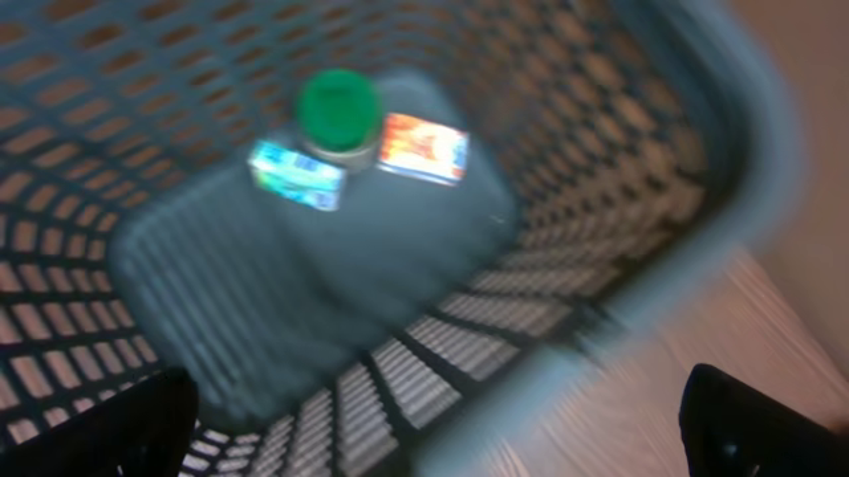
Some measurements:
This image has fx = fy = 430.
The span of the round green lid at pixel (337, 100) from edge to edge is 3 inches.
